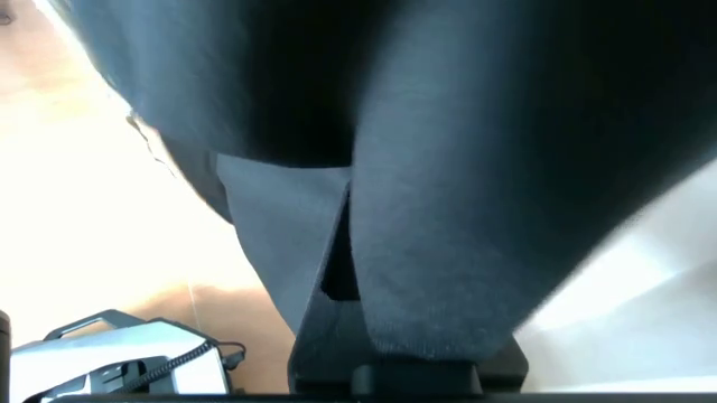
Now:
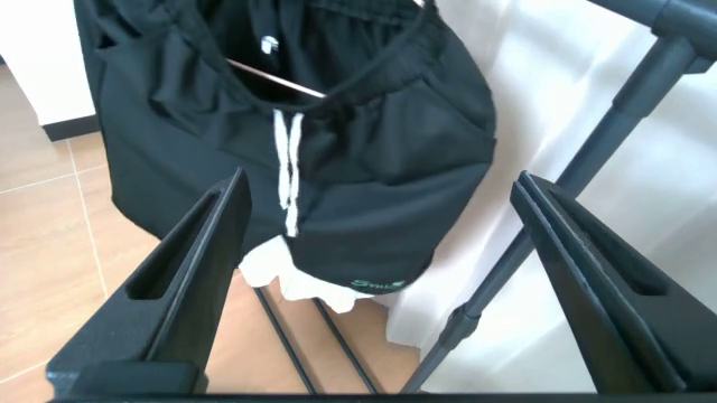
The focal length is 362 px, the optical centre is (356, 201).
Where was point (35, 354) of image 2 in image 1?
[110, 243]
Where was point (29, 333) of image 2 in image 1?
[106, 224]
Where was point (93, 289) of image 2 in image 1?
[159, 192]
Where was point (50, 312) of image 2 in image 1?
[123, 209]
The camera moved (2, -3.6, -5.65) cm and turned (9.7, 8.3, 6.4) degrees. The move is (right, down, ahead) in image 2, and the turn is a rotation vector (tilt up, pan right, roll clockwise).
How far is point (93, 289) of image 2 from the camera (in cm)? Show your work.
Same point in image 1: (159, 192)
Lens distortion: small
Corrected for the turn = (159, 192) rotated by (-9.7, -8.3, -6.4) degrees = (84, 284)
Parallax in x = 84 − 93 = -9 px, too small to triangulate
Estimated depth ≈ 128.0 cm
